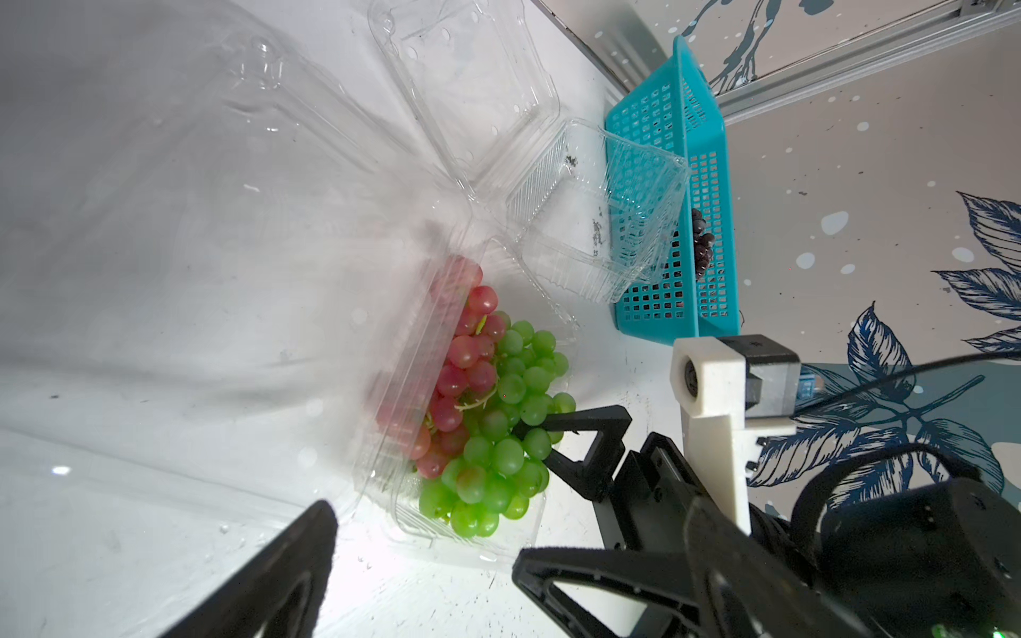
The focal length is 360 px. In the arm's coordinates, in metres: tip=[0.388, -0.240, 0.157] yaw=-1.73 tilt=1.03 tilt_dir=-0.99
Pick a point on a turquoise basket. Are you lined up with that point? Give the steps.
Turquoise basket: at (668, 309)
Going straight down, the gripper lands at: (297, 446)
Offset right in the picture: about 0.348 m
Offset up in the picture: about 0.097 m
Picture right, in the arm's axes = (cos(yaw), sin(yaw)) = (cos(-1.73), sin(-1.73)) = (-0.159, -0.987)
Picture up, in the arm's axes = (-sin(yaw), cos(yaw)) = (0.987, -0.159)
Move = offset right * picture right + offset up * picture up = 0.348 * (-0.159, -0.987) + 0.097 * (0.987, -0.159) = (0.040, -0.359) m
Target = tip + move = (0.388, -0.240) + (0.040, -0.359) = (0.428, -0.599) m
Length of the move = sqrt(0.040^2 + (-0.359)^2) = 0.361 m
Lined up (within 0.02 m)? 0.361 >= 0.02, so no
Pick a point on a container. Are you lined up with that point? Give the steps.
Container: at (529, 165)
Going straight down, the gripper lands at: (297, 446)
Offset right in the picture: about 0.186 m
Offset up in the picture: about 0.218 m
Picture right, in the arm's axes = (cos(yaw), sin(yaw)) = (cos(-1.73), sin(-1.73)) = (-0.159, -0.987)
Picture up, in the arm's axes = (-sin(yaw), cos(yaw)) = (0.987, -0.159)
Move = offset right * picture right + offset up * picture up = 0.186 * (-0.159, -0.987) + 0.218 * (0.987, -0.159) = (0.186, -0.218) m
Target = tip + move = (0.388, -0.240) + (0.186, -0.218) = (0.574, -0.458) m
Length of the move = sqrt(0.186^2 + (-0.218)^2) = 0.287 m
Lined up (within 0.02 m)? 0.287 >= 0.02, so no
